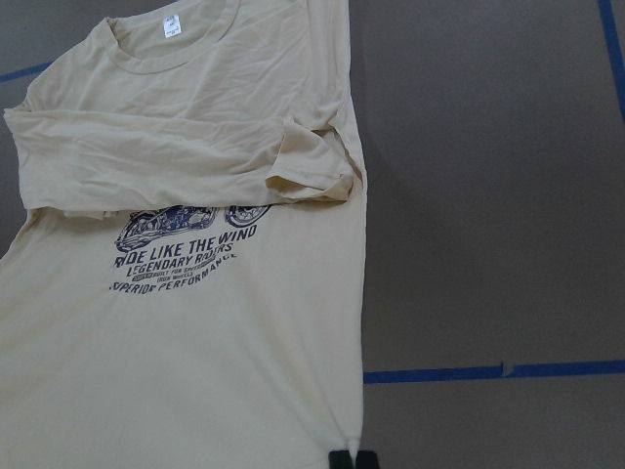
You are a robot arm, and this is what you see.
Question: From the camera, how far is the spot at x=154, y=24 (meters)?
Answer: Around 0.533 meters.

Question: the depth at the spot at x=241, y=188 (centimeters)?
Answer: Close to 46.6 centimeters.

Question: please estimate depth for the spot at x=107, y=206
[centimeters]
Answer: That's 50.6 centimeters.

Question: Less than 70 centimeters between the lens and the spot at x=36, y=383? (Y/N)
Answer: Y.

